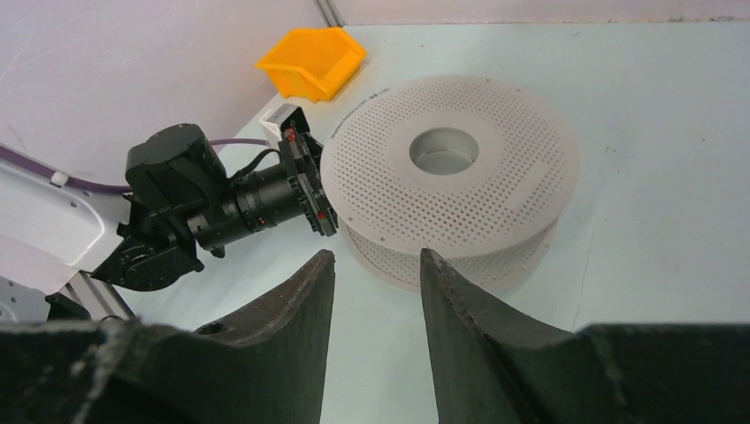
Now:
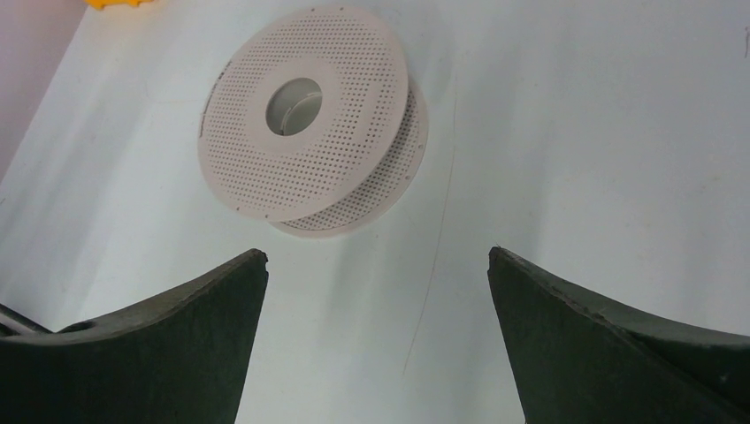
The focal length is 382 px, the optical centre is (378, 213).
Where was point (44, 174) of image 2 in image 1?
hidden
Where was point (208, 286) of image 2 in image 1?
on the gripper
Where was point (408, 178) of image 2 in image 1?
hidden
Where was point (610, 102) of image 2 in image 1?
out of view
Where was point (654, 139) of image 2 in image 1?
out of view
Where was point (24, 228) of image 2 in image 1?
hidden
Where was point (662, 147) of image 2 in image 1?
out of view
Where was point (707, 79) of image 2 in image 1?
out of view
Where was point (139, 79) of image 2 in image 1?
hidden
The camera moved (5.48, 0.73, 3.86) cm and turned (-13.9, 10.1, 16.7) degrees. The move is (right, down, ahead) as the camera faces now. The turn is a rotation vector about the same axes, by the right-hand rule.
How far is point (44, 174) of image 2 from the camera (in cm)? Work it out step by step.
Match in image 1: hidden, so can't triangulate
Estimated depth ≈ 53.3 cm
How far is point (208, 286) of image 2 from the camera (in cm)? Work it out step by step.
Match in image 1: it moves with the camera, so can't triangulate
Estimated depth ≈ 10.1 cm
